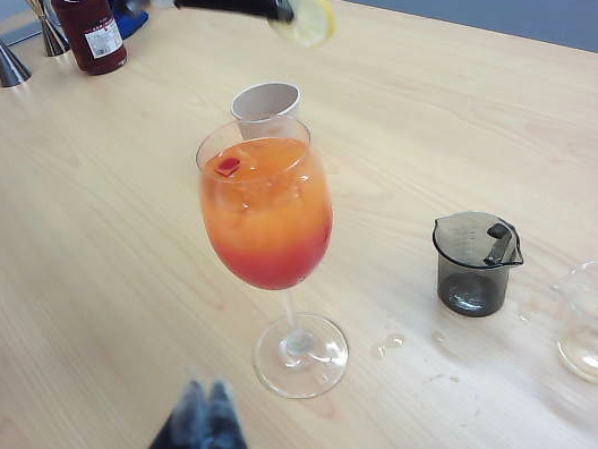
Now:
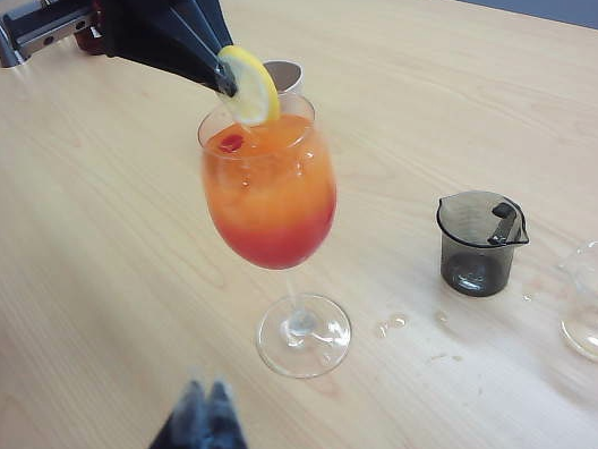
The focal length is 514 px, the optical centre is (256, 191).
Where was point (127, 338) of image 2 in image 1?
[125, 359]
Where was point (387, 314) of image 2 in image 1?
[385, 334]
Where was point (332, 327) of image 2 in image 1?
[329, 346]
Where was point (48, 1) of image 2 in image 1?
[48, 22]
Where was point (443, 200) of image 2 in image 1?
[439, 220]
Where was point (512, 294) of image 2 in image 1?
[508, 314]
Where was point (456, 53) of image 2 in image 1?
[451, 75]
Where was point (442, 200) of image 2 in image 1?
[438, 220]
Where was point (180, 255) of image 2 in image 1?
[178, 275]
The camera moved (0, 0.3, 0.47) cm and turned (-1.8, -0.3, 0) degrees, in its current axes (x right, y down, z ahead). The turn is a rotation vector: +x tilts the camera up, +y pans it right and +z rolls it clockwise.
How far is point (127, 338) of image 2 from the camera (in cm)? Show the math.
In image 1: (125, 359)
Lens distortion: small
Without the rotation = (125, 359) rotated by (1.8, 0.3, 0) degrees = (129, 341)
Disparity in y = 341 - 338 = 3 px, too small to triangulate
Estimated depth: about 43.4 cm
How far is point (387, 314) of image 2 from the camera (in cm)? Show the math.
In image 1: (385, 334)
Lens distortion: small
Without the rotation = (385, 334) rotated by (1.8, 0.3, 0) degrees = (387, 317)
Disparity in y = 317 - 314 = 3 px, too small to triangulate
Estimated depth: about 40.3 cm
